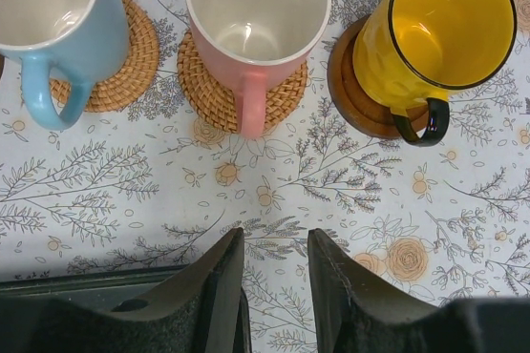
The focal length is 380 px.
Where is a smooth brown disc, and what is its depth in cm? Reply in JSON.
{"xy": [368, 115], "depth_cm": 31.6}
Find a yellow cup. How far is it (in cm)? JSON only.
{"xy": [438, 36], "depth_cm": 30.9}
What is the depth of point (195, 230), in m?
0.304
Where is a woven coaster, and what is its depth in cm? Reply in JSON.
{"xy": [119, 91], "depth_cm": 29.2}
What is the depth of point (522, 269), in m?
0.345
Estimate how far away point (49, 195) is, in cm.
28.9
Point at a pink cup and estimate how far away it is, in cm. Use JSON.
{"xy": [258, 10], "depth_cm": 28.0}
